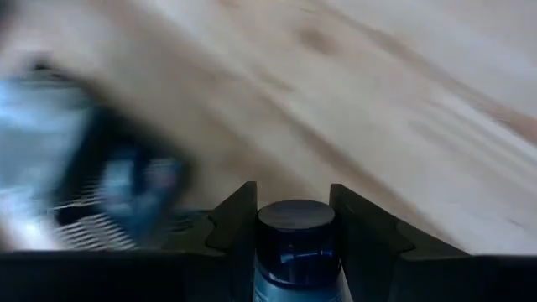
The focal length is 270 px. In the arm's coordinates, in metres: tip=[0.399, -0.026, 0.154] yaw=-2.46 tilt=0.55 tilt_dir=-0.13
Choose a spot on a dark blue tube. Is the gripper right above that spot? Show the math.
Dark blue tube: at (293, 251)
Going straight down, the gripper lands at: (295, 200)
Gap right in the image: about 0.008 m
Gap up in the image: about -0.011 m
Image right, in the arm's axes = (cos(yaw), sin(yaw)) = (cos(-2.46), sin(-2.46)) = (-0.777, -0.630)
Image up, in the arm's axes = (-sin(yaw), cos(yaw)) = (0.630, -0.777)
Move = gap right * image right + gap up * image up = 0.008 * (-0.777, -0.630) + (-0.011) * (0.630, -0.777) = (-0.013, 0.004) m
New position = tip + move = (0.399, -0.026) + (-0.013, 0.004) = (0.386, -0.022) m
Distance to move = sqrt((-0.013)^2 + 0.004^2) = 0.014 m
Lined up (within 0.02 m)? 0.014 < 0.02, so yes
